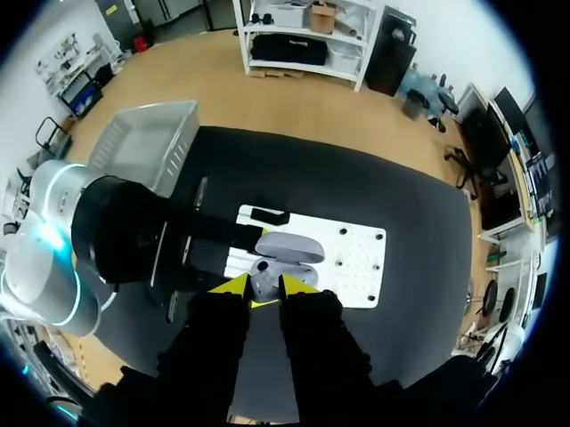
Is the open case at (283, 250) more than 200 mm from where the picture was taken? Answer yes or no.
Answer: No.
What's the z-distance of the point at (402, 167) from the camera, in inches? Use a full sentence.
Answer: The point at (402, 167) appears at a camera distance of 15.3 in.
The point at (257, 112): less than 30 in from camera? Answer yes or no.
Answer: No.
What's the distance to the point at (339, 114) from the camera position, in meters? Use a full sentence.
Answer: From the lens, the point at (339, 114) is about 1.399 m away.
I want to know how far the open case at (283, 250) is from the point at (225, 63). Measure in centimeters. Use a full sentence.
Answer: The real-world distance between the open case at (283, 250) and the point at (225, 63) is approximately 242.0 cm.
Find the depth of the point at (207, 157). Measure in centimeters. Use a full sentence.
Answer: The point at (207, 157) sits 40.4 cm from the camera.
